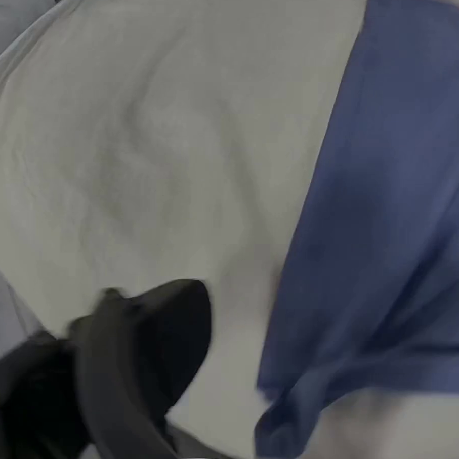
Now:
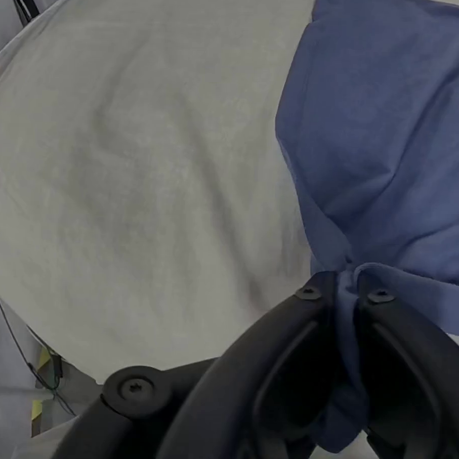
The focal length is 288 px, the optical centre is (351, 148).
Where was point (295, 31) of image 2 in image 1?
[346, 38]
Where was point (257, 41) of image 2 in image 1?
[305, 45]
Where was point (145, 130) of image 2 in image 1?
[180, 134]
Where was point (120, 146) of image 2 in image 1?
[152, 149]
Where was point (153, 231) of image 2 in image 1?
[186, 251]
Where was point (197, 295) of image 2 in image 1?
[232, 325]
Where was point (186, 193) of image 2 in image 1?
[224, 212]
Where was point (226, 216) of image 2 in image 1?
[268, 244]
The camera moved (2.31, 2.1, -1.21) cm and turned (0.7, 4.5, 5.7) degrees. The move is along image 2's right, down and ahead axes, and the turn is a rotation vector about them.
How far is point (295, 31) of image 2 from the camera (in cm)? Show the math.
In image 1: (346, 38)
Lens distortion: too large to triangulate
Estimated depth ≈ 31.3 cm
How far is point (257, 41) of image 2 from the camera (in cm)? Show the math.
In image 1: (305, 45)
Lens distortion: too large to triangulate
Estimated depth ≈ 29.5 cm
